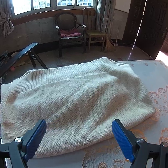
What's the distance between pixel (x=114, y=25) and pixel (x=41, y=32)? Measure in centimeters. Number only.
172.4
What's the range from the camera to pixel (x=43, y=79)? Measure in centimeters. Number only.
27.4
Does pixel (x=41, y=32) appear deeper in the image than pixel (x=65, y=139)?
yep
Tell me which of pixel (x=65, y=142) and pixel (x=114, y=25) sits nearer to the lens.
pixel (x=65, y=142)
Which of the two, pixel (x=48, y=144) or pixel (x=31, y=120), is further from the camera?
pixel (x=31, y=120)
